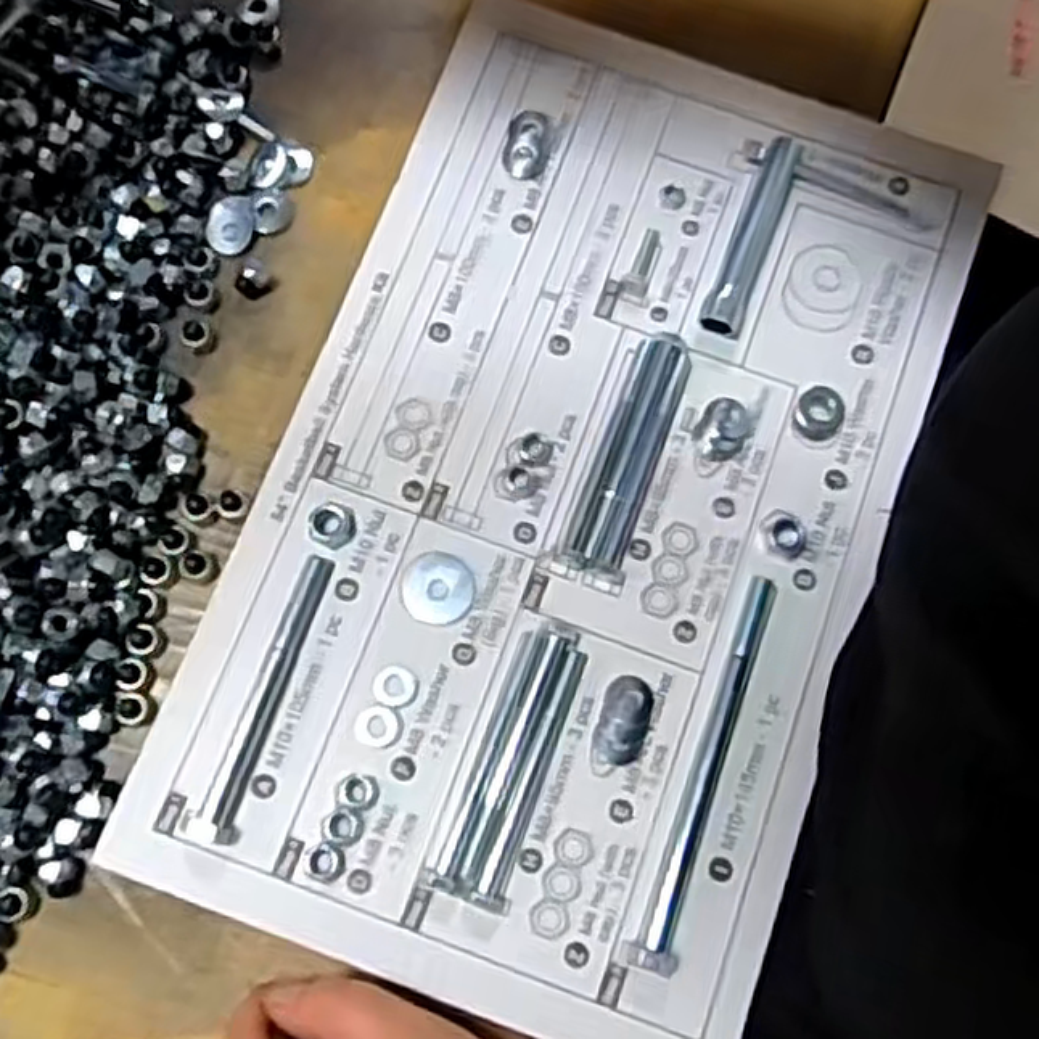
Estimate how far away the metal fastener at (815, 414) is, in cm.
45.1
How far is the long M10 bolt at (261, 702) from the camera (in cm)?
41.9
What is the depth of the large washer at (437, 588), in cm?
43.3
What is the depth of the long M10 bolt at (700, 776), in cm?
41.5
